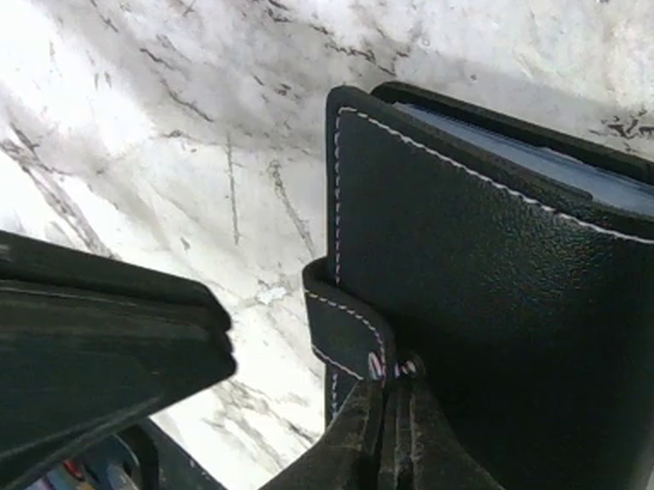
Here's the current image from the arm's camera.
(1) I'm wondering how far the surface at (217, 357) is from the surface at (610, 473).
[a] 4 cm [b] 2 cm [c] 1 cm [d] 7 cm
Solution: d
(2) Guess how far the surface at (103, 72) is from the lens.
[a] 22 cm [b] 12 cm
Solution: a
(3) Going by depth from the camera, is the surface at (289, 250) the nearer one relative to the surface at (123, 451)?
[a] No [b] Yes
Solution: b
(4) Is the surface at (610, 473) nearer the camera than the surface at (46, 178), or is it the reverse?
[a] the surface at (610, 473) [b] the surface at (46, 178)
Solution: a
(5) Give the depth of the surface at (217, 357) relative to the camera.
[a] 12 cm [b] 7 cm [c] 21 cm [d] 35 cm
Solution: a
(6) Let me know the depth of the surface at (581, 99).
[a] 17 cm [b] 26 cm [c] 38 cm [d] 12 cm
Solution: d
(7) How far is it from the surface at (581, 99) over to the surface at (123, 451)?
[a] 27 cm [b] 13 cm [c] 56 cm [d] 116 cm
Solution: a
